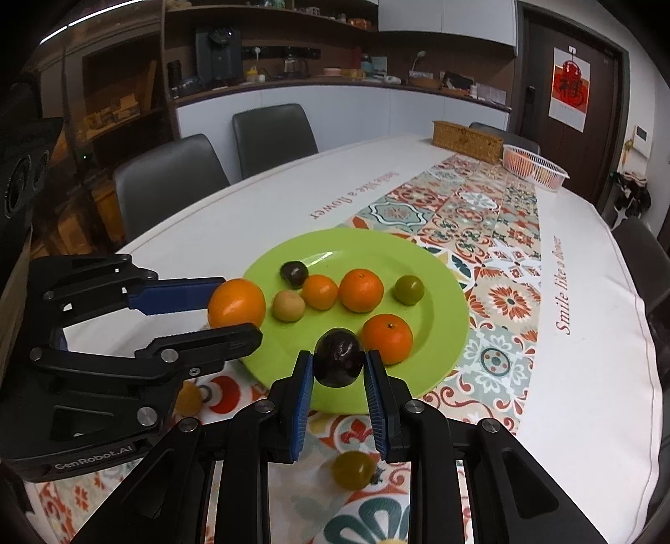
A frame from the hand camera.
A person facing the same way as the camera: which side of the large orange located at (236, 303) is the dark plum on for them, left or right?

right

Does dragging the green plate located at (443, 317) leftward take it away from the middle of the image?

no

Suppose the image were accidentally flipped horizontally. Would the large orange located at (236, 303) then show up to the right or left of the dark plum?

right

